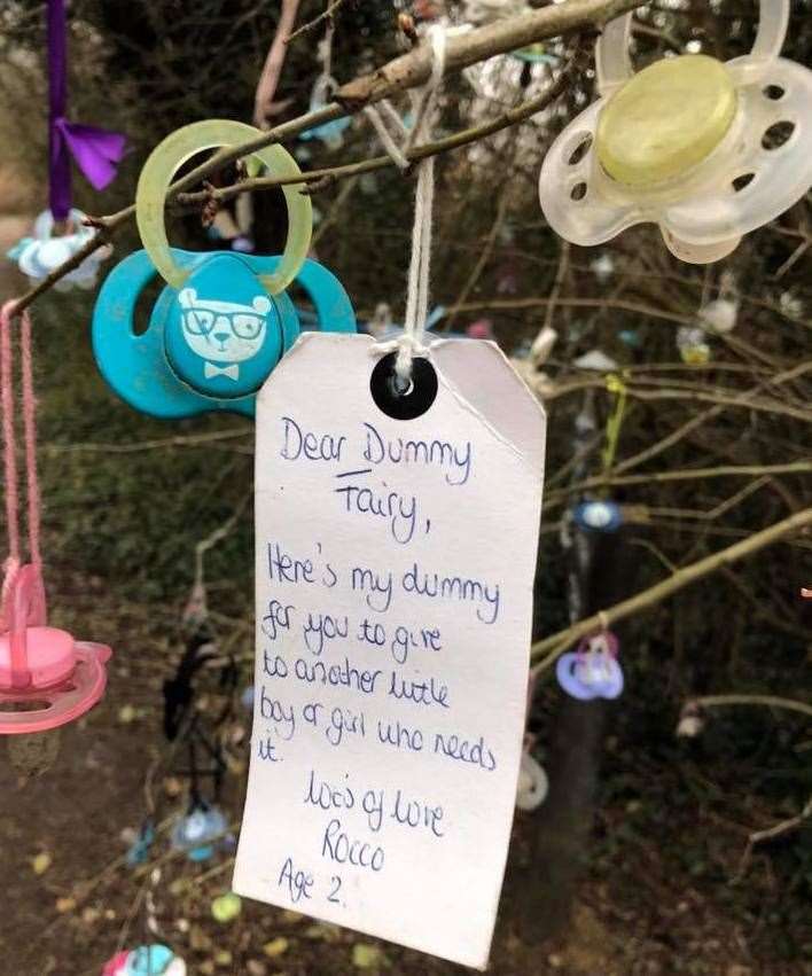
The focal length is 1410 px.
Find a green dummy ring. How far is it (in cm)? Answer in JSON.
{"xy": [184, 153], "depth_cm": 23.2}
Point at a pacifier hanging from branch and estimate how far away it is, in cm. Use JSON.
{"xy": [209, 296], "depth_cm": 24.6}
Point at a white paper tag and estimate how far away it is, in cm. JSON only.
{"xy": [389, 645], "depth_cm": 23.8}
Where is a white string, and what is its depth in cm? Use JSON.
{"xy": [422, 224], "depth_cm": 22.0}
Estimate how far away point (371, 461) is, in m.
0.23
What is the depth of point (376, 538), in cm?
23.4
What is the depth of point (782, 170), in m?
0.21
